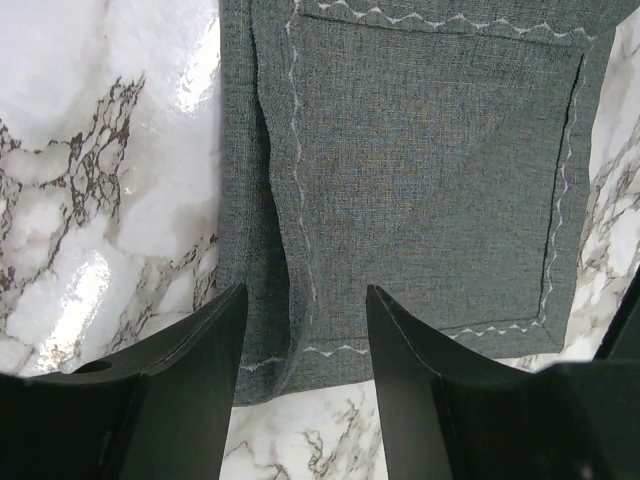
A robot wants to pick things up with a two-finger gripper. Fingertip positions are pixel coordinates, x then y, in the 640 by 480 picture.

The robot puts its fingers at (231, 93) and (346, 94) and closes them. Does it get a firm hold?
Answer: No

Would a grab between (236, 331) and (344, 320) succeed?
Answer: Yes

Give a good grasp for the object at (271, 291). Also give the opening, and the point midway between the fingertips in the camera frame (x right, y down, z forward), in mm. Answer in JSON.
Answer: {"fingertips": [[262, 300], [335, 287]], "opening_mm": 40, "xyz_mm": [-12, 26, 207]}

